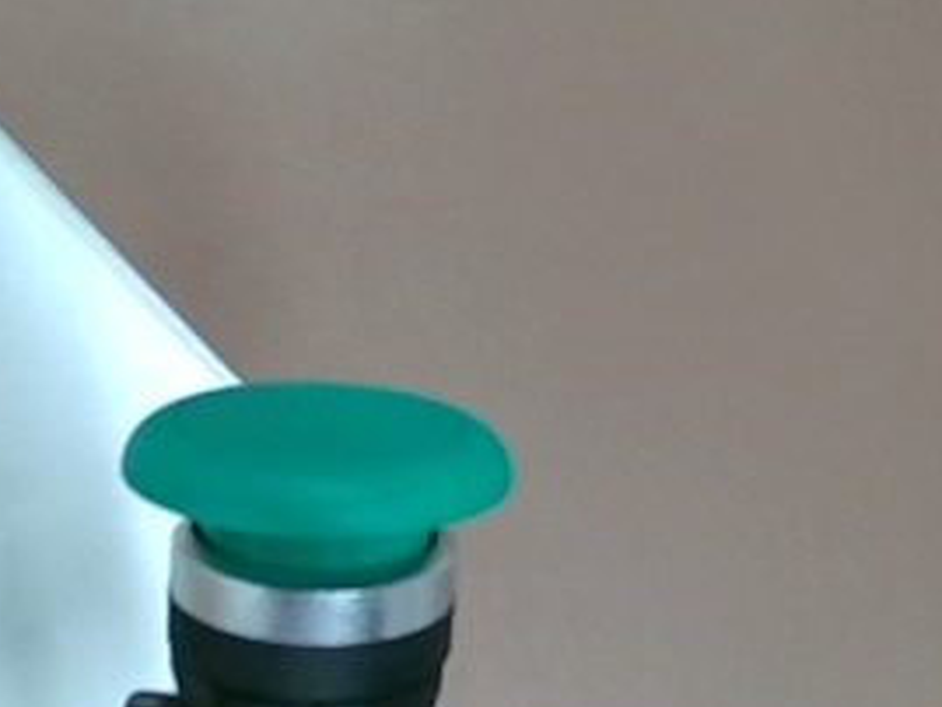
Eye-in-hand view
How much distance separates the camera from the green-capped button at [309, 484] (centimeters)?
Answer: Approximately 12.6cm
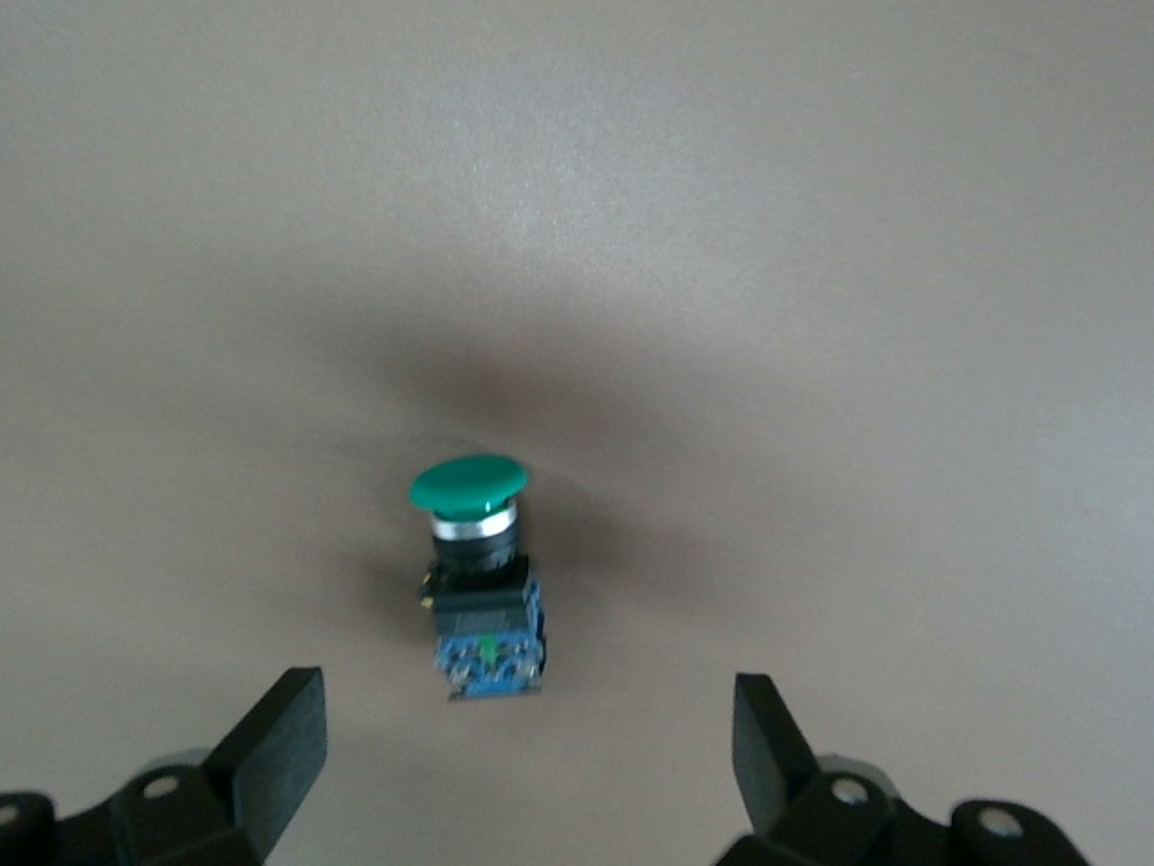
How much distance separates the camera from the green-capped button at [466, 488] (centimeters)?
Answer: Approximately 22.3cm
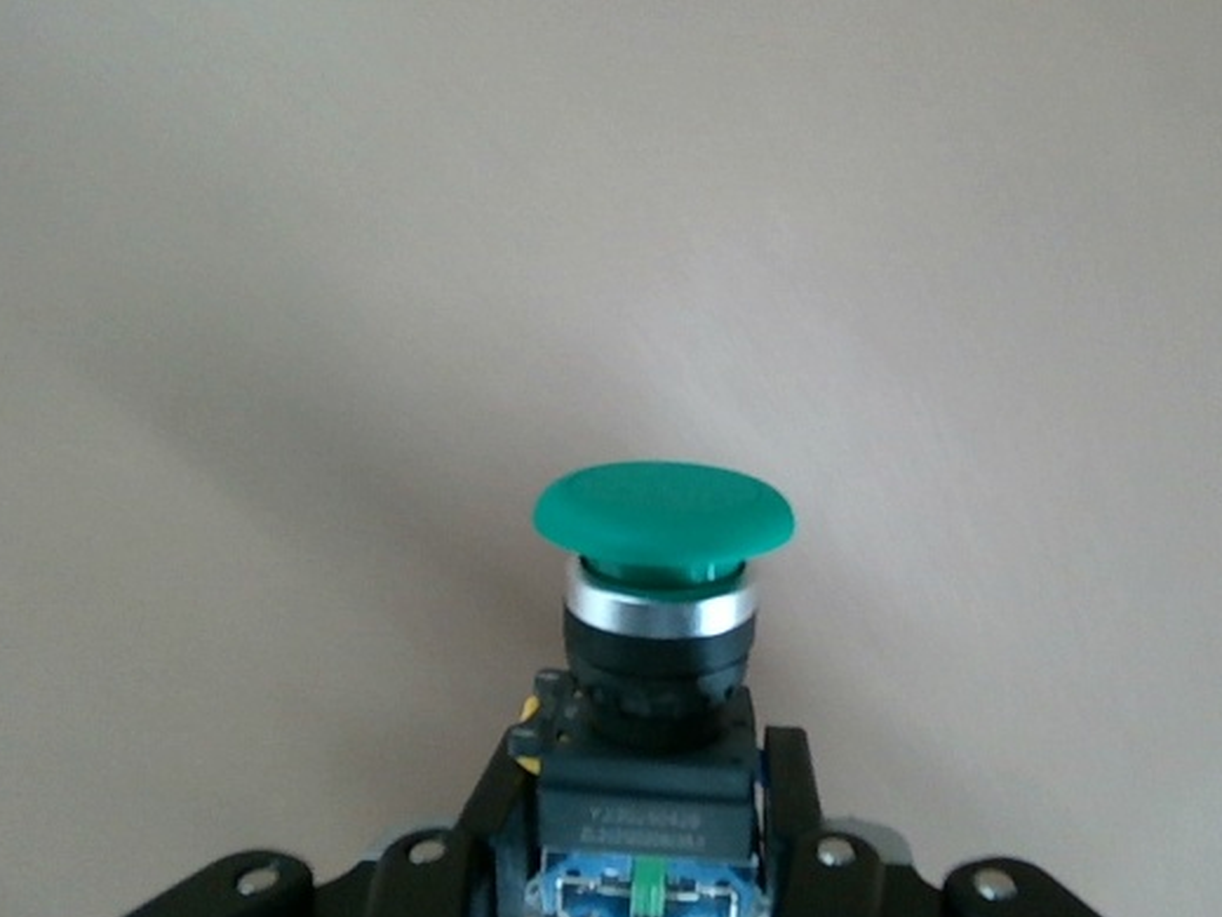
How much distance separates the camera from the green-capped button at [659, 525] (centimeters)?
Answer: Approximately 12.8cm
